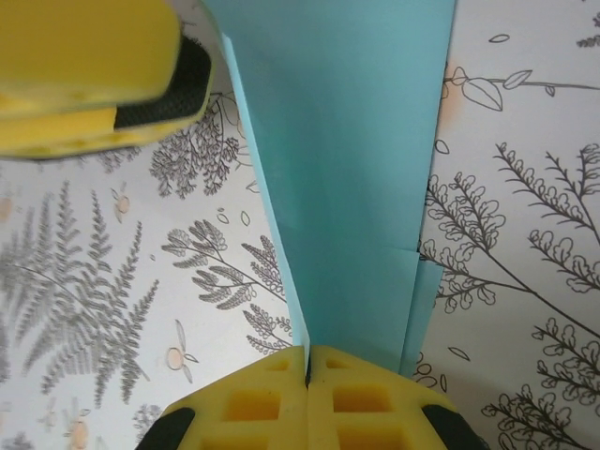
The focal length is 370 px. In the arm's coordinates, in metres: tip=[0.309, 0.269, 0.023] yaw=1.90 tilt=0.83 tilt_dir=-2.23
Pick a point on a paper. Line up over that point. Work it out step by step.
Paper: at (346, 169)
Going straight down, the gripper lands at: (326, 359)
Error right in the image ≈ 0.011 m
Error up in the image ≈ 0.052 m
Image right, in the arm's axes = (cos(yaw), sin(yaw)) = (cos(1.90), sin(1.90)) = (-0.323, 0.946)
Image up, in the arm's axes = (-sin(yaw), cos(yaw)) = (-0.946, -0.323)
Move = error right × image right + error up × image up = 0.011 × (-0.323, 0.946) + 0.052 × (-0.946, -0.323) = (-0.053, -0.006) m
Goal = tip + move = (0.309, 0.269) + (-0.053, -0.006) = (0.256, 0.263) m
Length of the move = √((-0.053)² + (-0.006)²) = 0.053 m
Lined up before the move (within 0.02 m)? 0.053 ≥ 0.02, so no
